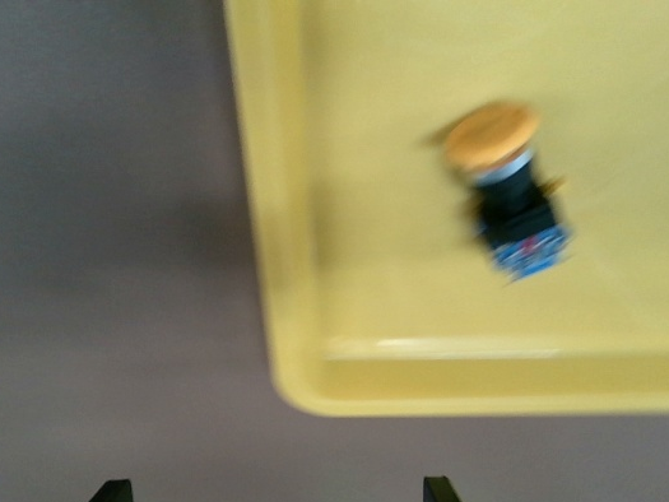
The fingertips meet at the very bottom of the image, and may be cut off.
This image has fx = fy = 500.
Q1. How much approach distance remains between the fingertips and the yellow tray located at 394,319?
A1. 13.5 cm

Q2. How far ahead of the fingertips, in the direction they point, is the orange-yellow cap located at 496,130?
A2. 5.4 cm

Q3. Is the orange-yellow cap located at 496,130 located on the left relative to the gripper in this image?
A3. nope

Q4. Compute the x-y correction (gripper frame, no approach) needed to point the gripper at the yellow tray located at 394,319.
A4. 6.1 cm to the right and 3.8 cm up

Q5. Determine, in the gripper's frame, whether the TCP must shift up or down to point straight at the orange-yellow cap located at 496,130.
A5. up

